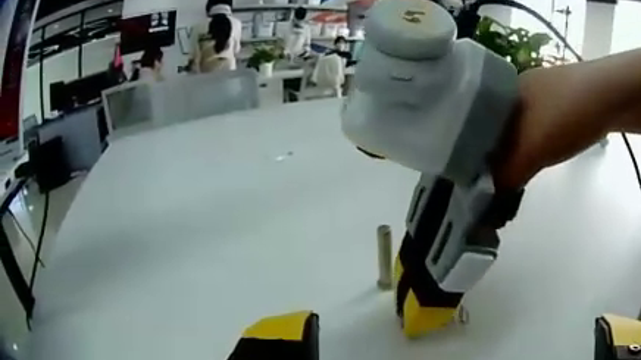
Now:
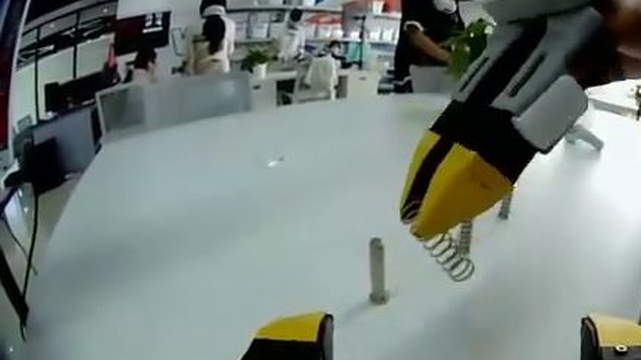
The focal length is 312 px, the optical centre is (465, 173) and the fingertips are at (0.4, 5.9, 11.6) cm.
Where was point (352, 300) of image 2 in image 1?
[358, 287]
